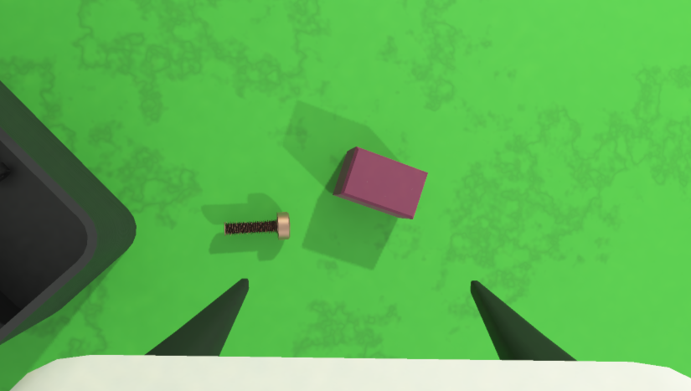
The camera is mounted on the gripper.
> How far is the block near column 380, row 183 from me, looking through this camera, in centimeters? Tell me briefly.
The depth of the block near column 380, row 183 is 26.8 cm.
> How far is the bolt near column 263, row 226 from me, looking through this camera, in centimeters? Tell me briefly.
The depth of the bolt near column 263, row 226 is 27.4 cm.
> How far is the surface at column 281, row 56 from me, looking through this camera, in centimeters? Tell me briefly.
The depth of the surface at column 281, row 56 is 28.7 cm.
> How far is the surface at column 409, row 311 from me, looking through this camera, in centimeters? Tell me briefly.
The depth of the surface at column 409, row 311 is 30.0 cm.
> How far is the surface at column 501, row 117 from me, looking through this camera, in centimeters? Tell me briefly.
The depth of the surface at column 501, row 117 is 31.2 cm.
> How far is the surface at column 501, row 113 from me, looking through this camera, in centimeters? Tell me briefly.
The depth of the surface at column 501, row 113 is 31.2 cm.
